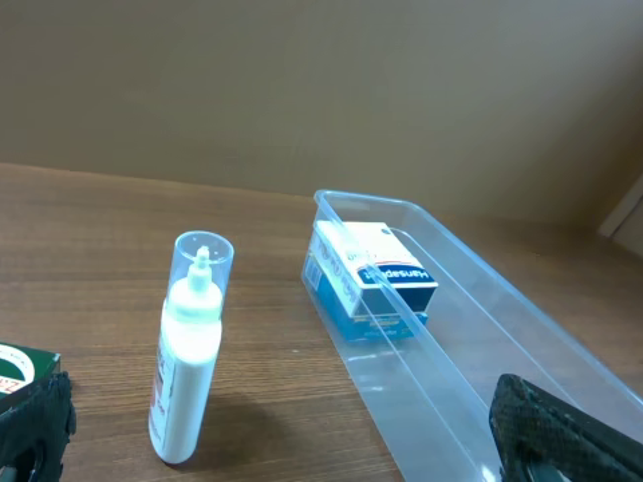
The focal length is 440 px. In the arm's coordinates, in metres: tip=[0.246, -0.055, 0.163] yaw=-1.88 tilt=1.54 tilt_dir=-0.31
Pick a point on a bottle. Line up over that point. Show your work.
Bottle: at (190, 330)
Where the gripper would land: below the image
Error right in the image ≈ -0.029 m
Error up in the image ≈ 0.100 m
Image right, in the arm's axes = (cos(yaw), sin(yaw)) = (cos(-1.88), sin(-1.88)) = (-0.304, -0.953)
Image up, in the arm's axes = (-sin(yaw), cos(yaw)) = (0.953, -0.304)
Move = error right * image right + error up * image up = -0.029 * (-0.304, -0.953) + 0.100 * (0.953, -0.304) = (0.104, -0.003) m
Target = tip + move = (0.246, -0.055) + (0.104, -0.003) = (0.350, -0.058) m
Distance to move = sqrt(0.104^2 + (-0.003)^2) = 0.104 m
Lined up already (within 0.02 m)? 0.104 >= 0.02, so no
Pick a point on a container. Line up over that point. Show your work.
Container: at (425, 375)
Where the gripper would land: below the image
Error right in the image ≈ 0.117 m
Error up in the image ≈ 0.133 m
Image right, in the arm's axes = (cos(yaw), sin(yaw)) = (cos(-1.88), sin(-1.88)) = (-0.304, -0.953)
Image up, in the arm's axes = (-sin(yaw), cos(yaw)) = (0.953, -0.304)
Move = error right * image right + error up * image up = 0.117 * (-0.304, -0.953) + 0.133 * (0.953, -0.304) = (0.091, -0.152) m
Target = tip + move = (0.246, -0.055) + (0.091, -0.152) = (0.337, -0.207) m
Distance to move = sqrt(0.091^2 + (-0.152)^2) = 0.177 m
Lined up already (within 0.02 m)? 0.177 >= 0.02, so no
